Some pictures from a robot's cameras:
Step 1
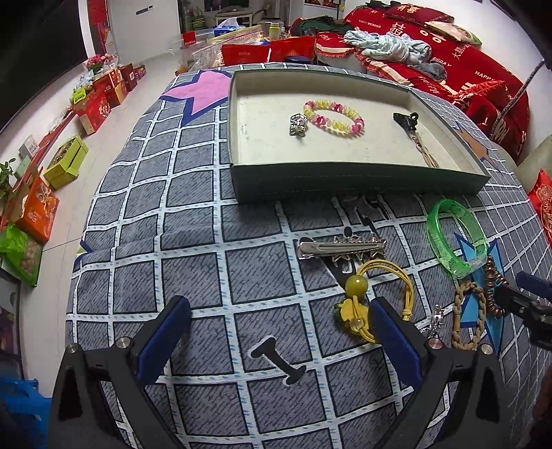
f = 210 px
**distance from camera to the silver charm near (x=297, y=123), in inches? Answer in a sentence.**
From the viewpoint of this photo, the silver charm near (x=297, y=123) is 7.5 inches away.

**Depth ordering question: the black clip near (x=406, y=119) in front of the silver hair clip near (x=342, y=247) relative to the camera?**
No

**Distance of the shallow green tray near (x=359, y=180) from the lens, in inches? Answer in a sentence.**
The shallow green tray near (x=359, y=180) has a depth from the camera of 5.6 inches.

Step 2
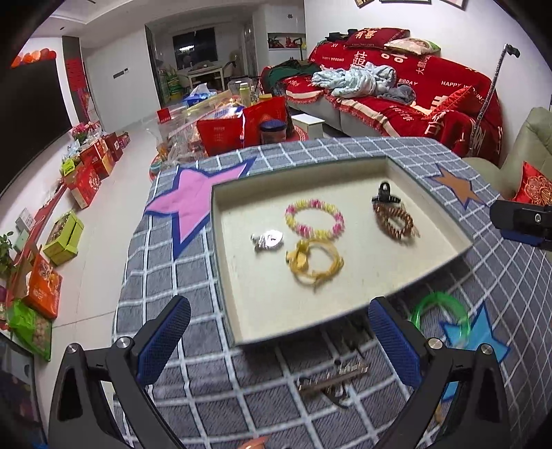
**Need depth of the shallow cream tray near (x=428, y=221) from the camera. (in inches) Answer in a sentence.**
The distance between the lens and the shallow cream tray near (x=428, y=221) is 10.0 inches.

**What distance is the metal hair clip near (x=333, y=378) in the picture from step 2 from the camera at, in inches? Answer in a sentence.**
The estimated depth of the metal hair clip near (x=333, y=378) in the picture from step 2 from the camera is 5.5 inches.

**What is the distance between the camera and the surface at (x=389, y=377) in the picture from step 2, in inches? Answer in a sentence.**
Along the camera's viewing axis, the surface at (x=389, y=377) in the picture from step 2 is 5.3 inches out.

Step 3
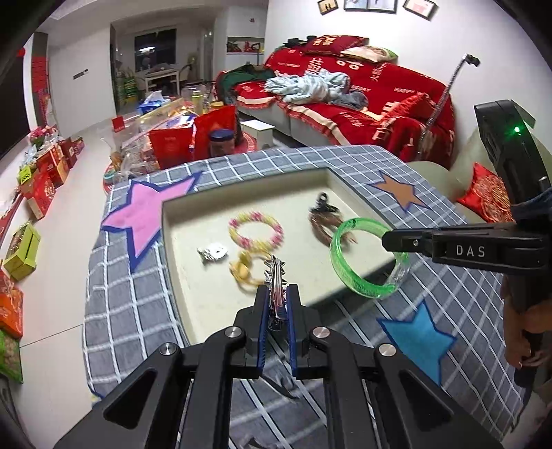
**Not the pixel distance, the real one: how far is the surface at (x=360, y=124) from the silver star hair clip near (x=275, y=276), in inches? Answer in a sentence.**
From the surface at (x=360, y=124) to the silver star hair clip near (x=275, y=276) it is 50.0 inches.

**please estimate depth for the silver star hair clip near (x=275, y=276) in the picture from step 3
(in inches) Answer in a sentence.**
The silver star hair clip near (x=275, y=276) in the picture from step 3 is at a depth of 5.3 inches.

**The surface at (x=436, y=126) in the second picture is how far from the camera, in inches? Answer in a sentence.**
Seen from the camera, the surface at (x=436, y=126) in the second picture lies at a depth of 27.5 inches.

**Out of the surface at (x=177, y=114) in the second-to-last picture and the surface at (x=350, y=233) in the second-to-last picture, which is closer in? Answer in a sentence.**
Checking the surface at (x=177, y=114) in the second-to-last picture against the surface at (x=350, y=233) in the second-to-last picture, the one with less depth is the surface at (x=350, y=233) in the second-to-last picture.

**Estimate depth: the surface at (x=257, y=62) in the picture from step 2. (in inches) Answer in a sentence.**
The range from the camera to the surface at (x=257, y=62) in the picture from step 2 is 147.0 inches.

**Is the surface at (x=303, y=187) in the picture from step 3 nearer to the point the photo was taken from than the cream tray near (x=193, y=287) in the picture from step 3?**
No

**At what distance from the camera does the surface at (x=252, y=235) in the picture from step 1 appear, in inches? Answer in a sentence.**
The surface at (x=252, y=235) in the picture from step 1 sits 5.4 inches from the camera.

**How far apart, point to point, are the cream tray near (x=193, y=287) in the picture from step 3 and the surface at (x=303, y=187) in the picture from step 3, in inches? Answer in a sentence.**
The segment joining the cream tray near (x=193, y=287) in the picture from step 3 and the surface at (x=303, y=187) in the picture from step 3 has a length of 9.8 inches.

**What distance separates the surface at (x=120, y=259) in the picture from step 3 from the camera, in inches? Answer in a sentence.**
Measured from the camera, the surface at (x=120, y=259) in the picture from step 3 is 9.3 inches away.

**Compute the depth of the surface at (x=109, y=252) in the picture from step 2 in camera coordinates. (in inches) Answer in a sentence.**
The surface at (x=109, y=252) in the picture from step 2 lies at roughly 39.8 inches from the camera.

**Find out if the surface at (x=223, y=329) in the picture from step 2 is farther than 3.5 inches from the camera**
Yes

